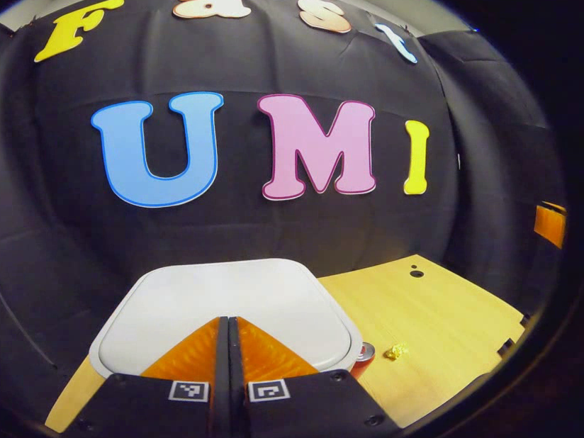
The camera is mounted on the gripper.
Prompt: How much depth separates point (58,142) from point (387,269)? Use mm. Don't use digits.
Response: four hundred eighty-one millimetres

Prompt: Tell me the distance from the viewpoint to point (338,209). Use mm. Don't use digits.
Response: six hundred sixty-seven millimetres

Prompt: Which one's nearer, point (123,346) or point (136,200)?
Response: point (123,346)

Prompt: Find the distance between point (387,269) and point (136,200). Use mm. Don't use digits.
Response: eight hundred sixty-six millimetres

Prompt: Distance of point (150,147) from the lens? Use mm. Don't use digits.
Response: four hundred thirty-four millimetres

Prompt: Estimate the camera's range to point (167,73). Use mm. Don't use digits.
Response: three hundred eighty millimetres

